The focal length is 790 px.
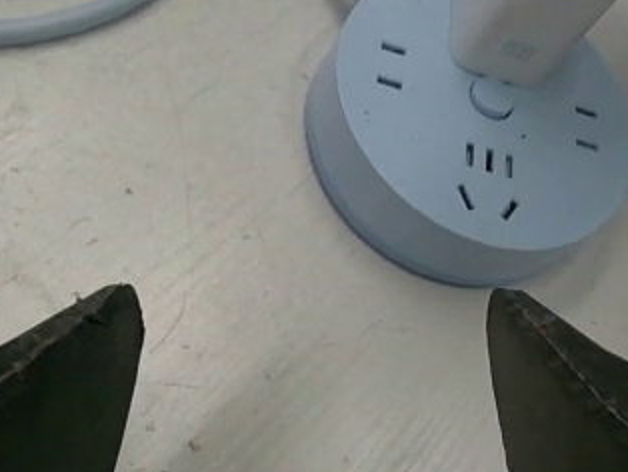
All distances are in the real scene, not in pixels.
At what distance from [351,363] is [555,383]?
122 millimetres

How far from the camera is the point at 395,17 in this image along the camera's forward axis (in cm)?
23.6

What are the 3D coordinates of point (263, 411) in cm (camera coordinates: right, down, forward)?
(-1.3, 4.6, 20.7)

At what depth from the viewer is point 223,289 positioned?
0.714 feet

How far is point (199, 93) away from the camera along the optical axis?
24.0cm

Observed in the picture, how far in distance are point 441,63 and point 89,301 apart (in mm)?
141

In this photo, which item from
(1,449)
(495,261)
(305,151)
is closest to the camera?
(1,449)

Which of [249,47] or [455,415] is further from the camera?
[249,47]

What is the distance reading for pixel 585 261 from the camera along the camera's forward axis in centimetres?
25.7

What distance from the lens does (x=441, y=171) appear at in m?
0.219

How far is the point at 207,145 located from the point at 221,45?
37 millimetres

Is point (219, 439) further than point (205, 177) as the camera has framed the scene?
No

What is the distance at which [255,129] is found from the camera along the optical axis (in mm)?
241

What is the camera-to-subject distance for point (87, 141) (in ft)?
0.733

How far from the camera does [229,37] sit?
0.827ft

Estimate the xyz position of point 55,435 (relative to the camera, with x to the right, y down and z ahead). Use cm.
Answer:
(-3.5, 2.7, 10.9)

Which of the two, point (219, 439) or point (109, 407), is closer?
point (109, 407)

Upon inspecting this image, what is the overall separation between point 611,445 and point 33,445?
70 millimetres

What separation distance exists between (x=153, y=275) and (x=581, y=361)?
136 millimetres

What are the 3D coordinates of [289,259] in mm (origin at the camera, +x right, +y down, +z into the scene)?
(-7, 6, 227)

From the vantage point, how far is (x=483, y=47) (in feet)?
0.737

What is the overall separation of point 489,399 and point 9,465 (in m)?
0.160

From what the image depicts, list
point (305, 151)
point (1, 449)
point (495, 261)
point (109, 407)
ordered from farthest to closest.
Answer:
point (305, 151) > point (495, 261) > point (109, 407) > point (1, 449)
